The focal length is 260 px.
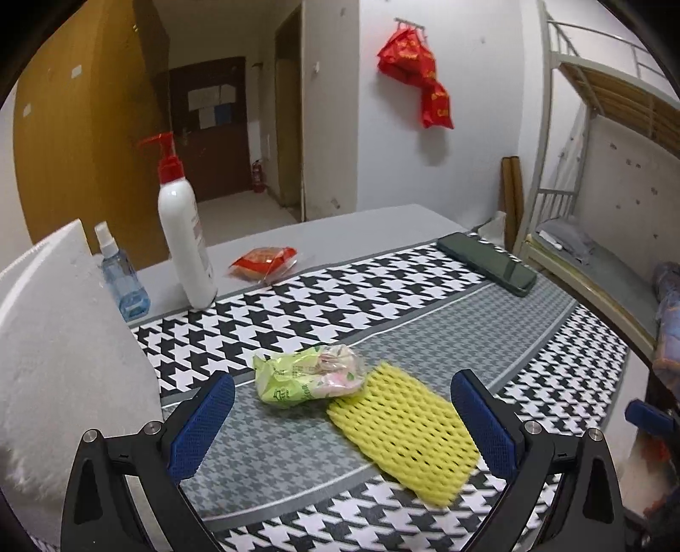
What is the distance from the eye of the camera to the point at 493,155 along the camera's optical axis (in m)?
1.55

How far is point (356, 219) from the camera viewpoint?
1.559ft

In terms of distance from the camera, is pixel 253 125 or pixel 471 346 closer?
pixel 471 346

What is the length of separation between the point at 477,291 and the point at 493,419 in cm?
26.8

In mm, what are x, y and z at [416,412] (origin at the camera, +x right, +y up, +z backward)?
(54, -85, -172)

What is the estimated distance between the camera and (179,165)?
202 millimetres

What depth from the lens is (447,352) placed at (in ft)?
0.75

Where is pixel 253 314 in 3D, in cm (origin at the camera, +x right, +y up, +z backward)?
(-9.5, -2.0, -27.1)

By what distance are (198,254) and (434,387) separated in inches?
10.36

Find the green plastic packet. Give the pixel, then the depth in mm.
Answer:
(305, 375), 170 mm

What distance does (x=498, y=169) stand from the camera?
1.66 metres

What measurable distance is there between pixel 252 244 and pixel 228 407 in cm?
34.0

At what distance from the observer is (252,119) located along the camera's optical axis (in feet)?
9.26

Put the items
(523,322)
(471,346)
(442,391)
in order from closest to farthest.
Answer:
(442,391) < (471,346) < (523,322)

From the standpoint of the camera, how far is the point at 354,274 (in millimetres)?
332

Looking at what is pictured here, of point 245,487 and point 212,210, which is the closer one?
point 245,487

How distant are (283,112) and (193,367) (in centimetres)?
268.3

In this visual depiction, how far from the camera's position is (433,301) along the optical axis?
11.37 inches

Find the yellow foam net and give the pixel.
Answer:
[404,429]
